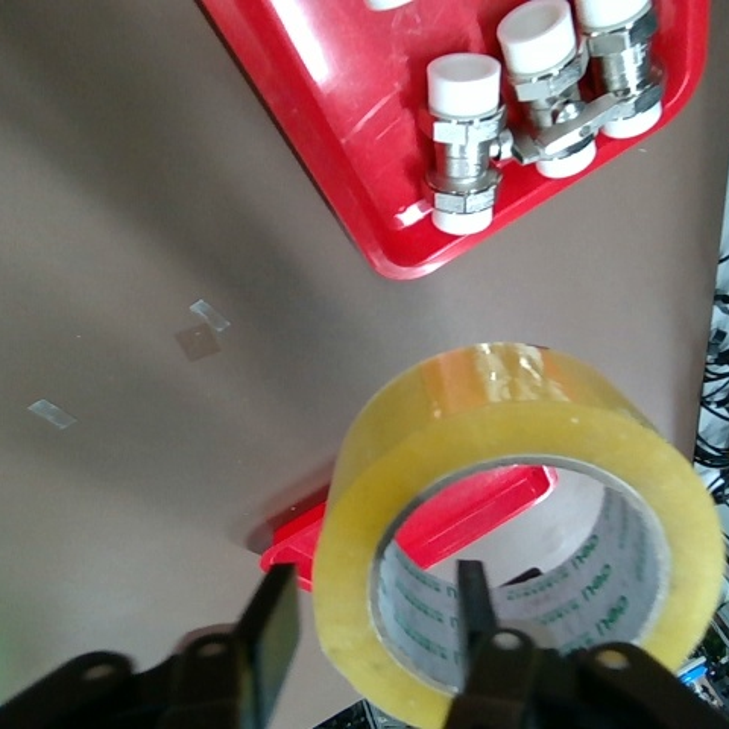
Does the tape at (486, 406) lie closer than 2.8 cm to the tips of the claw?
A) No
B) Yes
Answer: A) No
